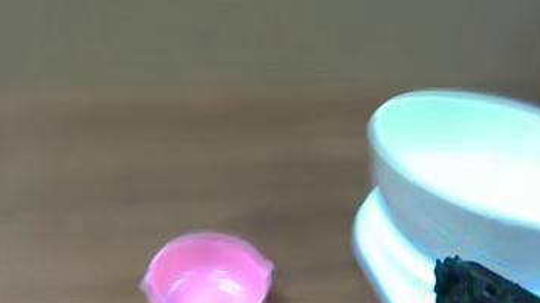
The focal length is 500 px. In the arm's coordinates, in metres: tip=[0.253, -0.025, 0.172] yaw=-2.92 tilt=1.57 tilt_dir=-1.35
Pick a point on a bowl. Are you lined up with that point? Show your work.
Bowl: at (517, 193)
Spot straight below the gripper: below the picture
Offset right in the picture ≈ 0.238 m
Offset up in the picture ≈ 0.241 m
Picture right, in the arm's axes = (cos(yaw), sin(yaw)) = (cos(-2.92), sin(-2.92)) = (-0.976, -0.220)
Picture up, in the arm's axes = (-sin(yaw), cos(yaw)) = (0.220, -0.976)
Move = offset right × picture right + offset up × picture up = 0.238 × (-0.976, -0.220) + 0.241 × (0.220, -0.976) = (-0.179, -0.288) m
Target = tip + move = (0.253, -0.025) + (-0.179, -0.288) = (0.074, -0.313) m
Distance to move = √((-0.179)² + (-0.288)²) = 0.339 m
Lined up (within 0.02 m)? 0.339 ≥ 0.02, so no
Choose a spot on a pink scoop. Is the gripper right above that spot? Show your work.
Pink scoop: at (208, 274)
Spot straight below the gripper: below the picture
Offset right in the picture ≈ 0.002 m
Offset up in the picture ≈ 0.178 m
Picture right, in the arm's axes = (cos(yaw), sin(yaw)) = (cos(-2.92), sin(-2.92)) = (-0.976, -0.220)
Picture up, in the arm's axes = (-sin(yaw), cos(yaw)) = (0.220, -0.976)
Move = offset right × picture right + offset up × picture up = 0.002 × (-0.976, -0.220) + 0.178 × (0.220, -0.976) = (0.037, -0.174) m
Target = tip + move = (0.253, -0.025) + (0.037, -0.174) = (0.290, -0.199) m
Distance to move = √(0.037² + (-0.174)²) = 0.178 m
Lined up (within 0.02 m)? 0.178 ≥ 0.02, so no
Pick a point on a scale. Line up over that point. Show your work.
Scale: at (398, 270)
Spot straight below the gripper: below the picture
Offset right in the picture ≈ 0.126 m
Offset up in the picture ≈ 0.174 m
Picture right, in the arm's axes = (cos(yaw), sin(yaw)) = (cos(-2.92), sin(-2.92)) = (-0.976, -0.220)
Picture up, in the arm's axes = (-sin(yaw), cos(yaw)) = (0.220, -0.976)
Move = offset right × picture right + offset up × picture up = 0.126 × (-0.976, -0.220) + 0.174 × (0.220, -0.976) = (-0.085, -0.198) m
Target = tip + move = (0.253, -0.025) + (-0.085, -0.198) = (0.168, -0.223) m
Distance to move = √((-0.085)² + (-0.198)²) = 0.215 m
Already lined up (within 0.02 m)? 0.215 ≥ 0.02, so no
